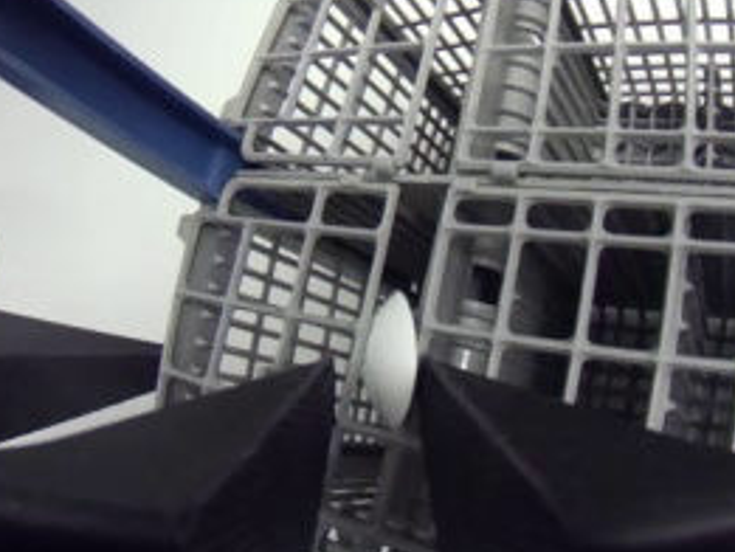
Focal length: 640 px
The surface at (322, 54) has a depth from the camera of 155 mm.
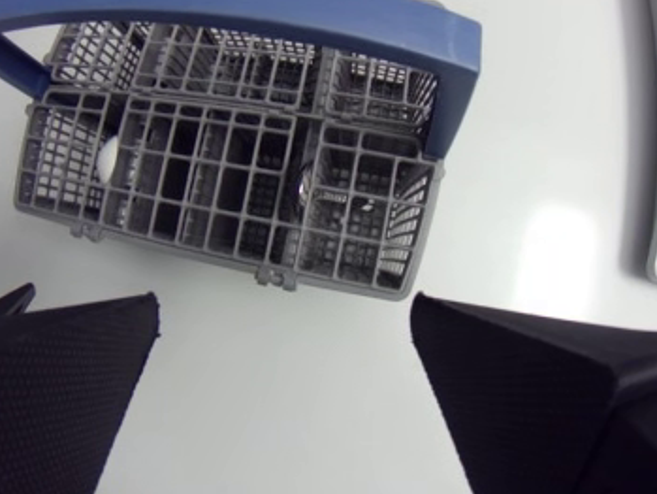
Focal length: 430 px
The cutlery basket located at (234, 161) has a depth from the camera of 202 mm.
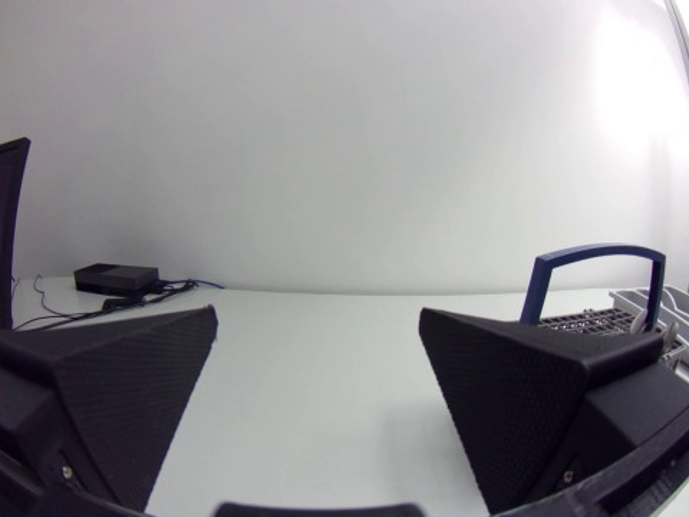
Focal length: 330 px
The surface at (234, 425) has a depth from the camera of 321 mm.
